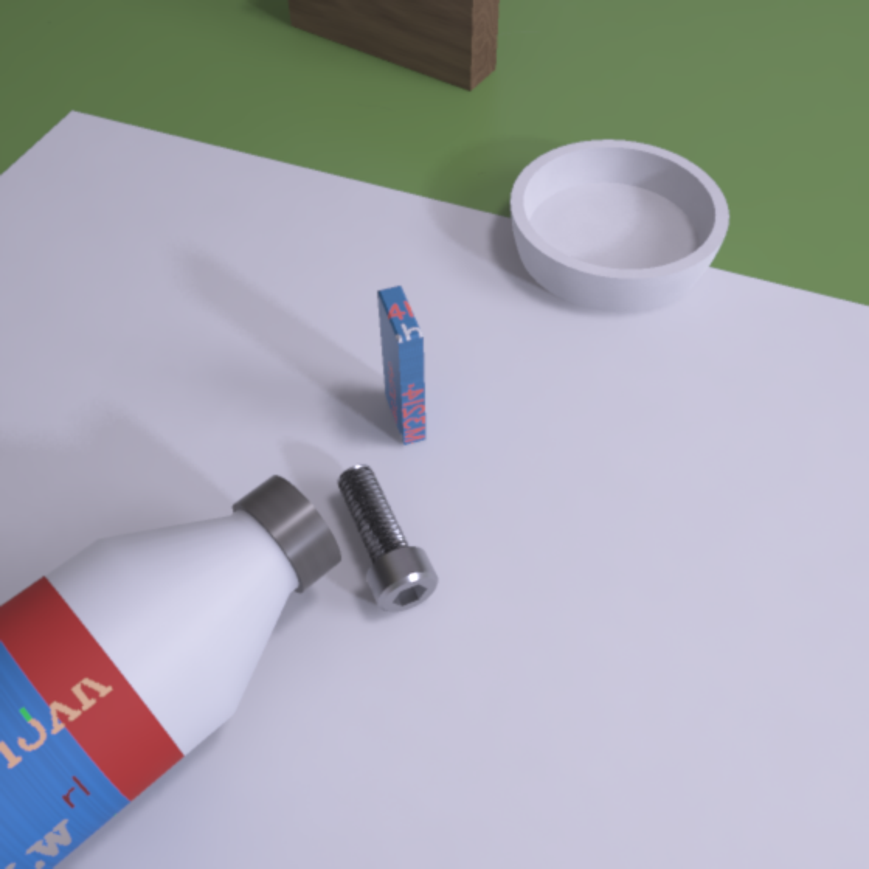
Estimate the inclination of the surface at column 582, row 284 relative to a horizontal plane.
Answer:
81 degrees
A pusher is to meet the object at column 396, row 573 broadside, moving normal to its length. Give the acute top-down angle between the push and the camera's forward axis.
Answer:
66 degrees
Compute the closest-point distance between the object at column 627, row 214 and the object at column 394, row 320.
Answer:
6.8 centimeters
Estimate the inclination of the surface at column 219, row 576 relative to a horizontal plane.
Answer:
36 degrees
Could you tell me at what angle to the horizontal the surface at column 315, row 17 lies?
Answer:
90 degrees
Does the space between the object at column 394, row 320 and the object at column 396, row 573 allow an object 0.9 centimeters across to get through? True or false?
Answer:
True
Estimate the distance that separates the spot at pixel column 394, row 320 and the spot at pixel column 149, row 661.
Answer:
11.5 centimeters
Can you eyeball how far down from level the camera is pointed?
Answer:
53 degrees
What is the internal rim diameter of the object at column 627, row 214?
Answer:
7.1 centimeters
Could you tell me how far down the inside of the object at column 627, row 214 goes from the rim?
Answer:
1.5 centimeters
